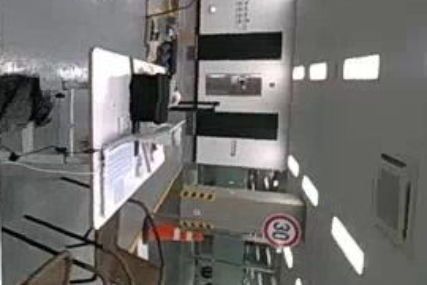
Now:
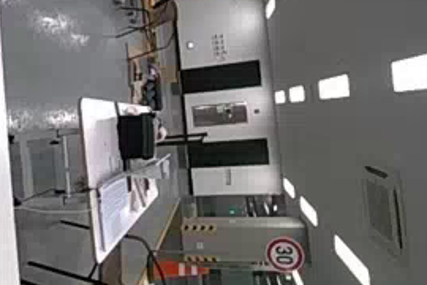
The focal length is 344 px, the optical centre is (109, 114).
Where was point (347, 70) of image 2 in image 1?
[379, 51]
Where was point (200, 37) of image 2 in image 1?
[223, 1]
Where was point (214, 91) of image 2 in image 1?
[230, 60]
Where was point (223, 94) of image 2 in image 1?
[240, 64]
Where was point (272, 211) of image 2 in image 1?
[272, 186]
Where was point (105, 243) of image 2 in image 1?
[105, 208]
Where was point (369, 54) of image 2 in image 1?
[409, 35]
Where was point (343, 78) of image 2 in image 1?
[374, 59]
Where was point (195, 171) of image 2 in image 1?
[201, 139]
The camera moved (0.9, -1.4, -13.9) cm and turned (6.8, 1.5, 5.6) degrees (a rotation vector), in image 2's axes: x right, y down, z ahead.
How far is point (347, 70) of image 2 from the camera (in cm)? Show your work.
Match in image 1: (379, 51)
Lens distortion: small
With the camera's turn undone = (379, 51) rotated by (-6.8, -1.5, -5.6) degrees = (355, 69)
Parallax in x = 355 − 347 = 8 px, too small to triangulate
Depth by eye ≈ 425.9 cm
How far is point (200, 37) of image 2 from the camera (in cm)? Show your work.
Match in image 1: (223, 1)
Lens distortion: small
With the camera's turn undone = (223, 1) rotated by (-6.8, -1.5, -5.6) degrees = (200, 36)
Parallax in y = 36 − 37 = -1 px, too small to triangulate
Depth by eye ≈ 961.1 cm
